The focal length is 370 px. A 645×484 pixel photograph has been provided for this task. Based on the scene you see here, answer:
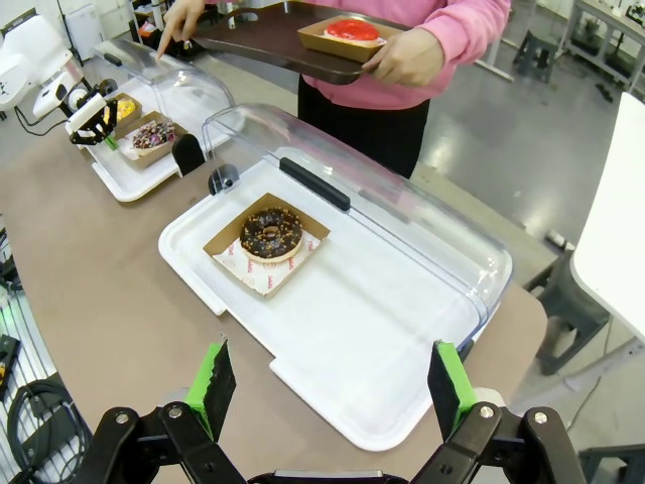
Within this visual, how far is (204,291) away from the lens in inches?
19.05

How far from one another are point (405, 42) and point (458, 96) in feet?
7.841

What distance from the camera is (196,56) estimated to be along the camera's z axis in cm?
263.3

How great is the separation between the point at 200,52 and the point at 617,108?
401.7cm

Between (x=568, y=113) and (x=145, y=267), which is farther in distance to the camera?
(x=568, y=113)

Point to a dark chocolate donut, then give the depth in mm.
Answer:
(270, 232), 535 mm

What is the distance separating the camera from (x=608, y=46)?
9.367ft

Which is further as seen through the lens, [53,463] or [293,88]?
[293,88]

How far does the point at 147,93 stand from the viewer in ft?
2.698

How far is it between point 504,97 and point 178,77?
2.719 meters

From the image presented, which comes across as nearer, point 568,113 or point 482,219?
point 482,219

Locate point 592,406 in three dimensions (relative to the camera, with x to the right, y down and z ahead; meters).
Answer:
(1.167, 0.680, 1.172)

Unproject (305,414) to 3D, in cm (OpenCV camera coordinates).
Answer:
(-2.2, 20.2, 41.8)

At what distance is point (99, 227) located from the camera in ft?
1.903

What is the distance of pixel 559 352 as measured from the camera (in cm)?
130.6

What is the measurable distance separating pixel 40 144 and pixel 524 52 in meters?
3.584

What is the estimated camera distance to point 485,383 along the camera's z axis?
435 millimetres

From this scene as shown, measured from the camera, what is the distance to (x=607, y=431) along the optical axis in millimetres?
1100
